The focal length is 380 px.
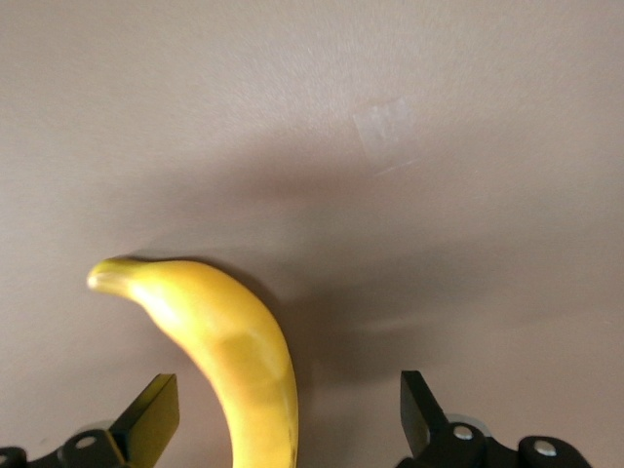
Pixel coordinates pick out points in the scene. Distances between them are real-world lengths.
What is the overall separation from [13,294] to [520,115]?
263 millimetres

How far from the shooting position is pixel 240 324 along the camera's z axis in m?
0.169

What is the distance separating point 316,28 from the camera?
0.524 ft

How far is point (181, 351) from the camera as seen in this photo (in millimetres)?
202

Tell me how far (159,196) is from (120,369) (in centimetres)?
10.0

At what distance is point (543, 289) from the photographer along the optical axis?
0.630 feet

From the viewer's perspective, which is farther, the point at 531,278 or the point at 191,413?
the point at 191,413

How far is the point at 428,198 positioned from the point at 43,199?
0.184 meters

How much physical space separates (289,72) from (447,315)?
5.56 inches

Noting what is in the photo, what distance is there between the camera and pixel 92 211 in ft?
0.593

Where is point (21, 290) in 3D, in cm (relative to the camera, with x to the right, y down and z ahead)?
(-15.0, 2.7, 19.2)

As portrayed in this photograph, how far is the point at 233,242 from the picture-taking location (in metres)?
0.185

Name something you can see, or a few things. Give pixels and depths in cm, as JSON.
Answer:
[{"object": "banana", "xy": [229, 341], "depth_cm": 16.6}]

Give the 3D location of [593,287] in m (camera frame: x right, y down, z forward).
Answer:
(0.143, 0.025, 0.192)

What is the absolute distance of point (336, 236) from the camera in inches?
7.26

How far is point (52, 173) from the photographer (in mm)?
176

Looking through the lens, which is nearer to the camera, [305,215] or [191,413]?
[305,215]

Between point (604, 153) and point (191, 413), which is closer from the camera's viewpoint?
point (604, 153)
